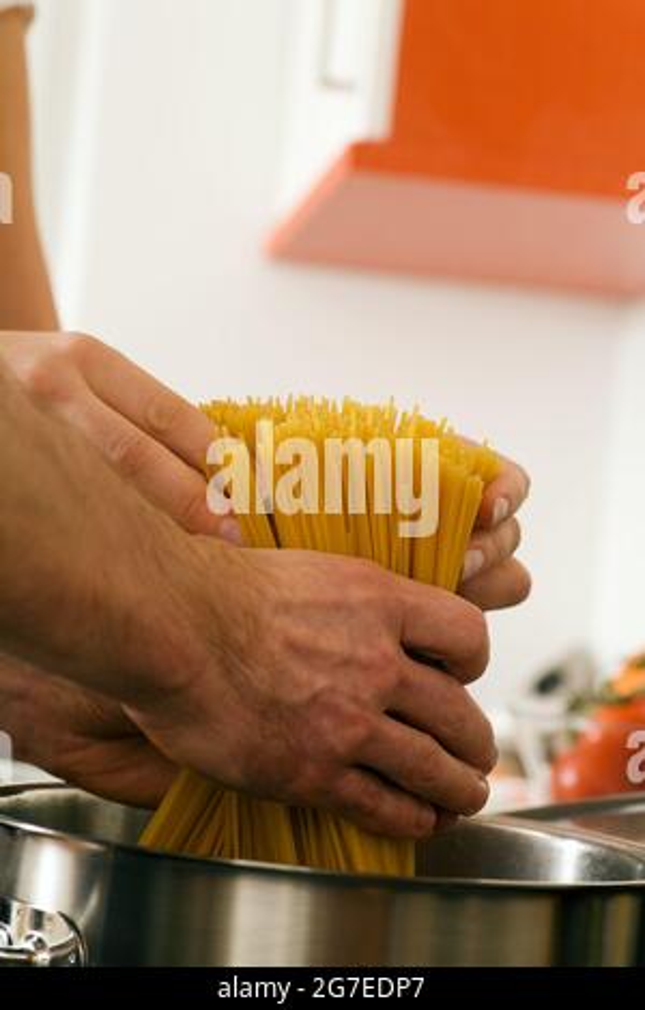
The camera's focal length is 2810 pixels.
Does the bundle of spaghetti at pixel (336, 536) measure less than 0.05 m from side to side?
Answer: No.
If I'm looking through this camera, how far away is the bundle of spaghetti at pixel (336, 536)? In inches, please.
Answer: 44.9 in.
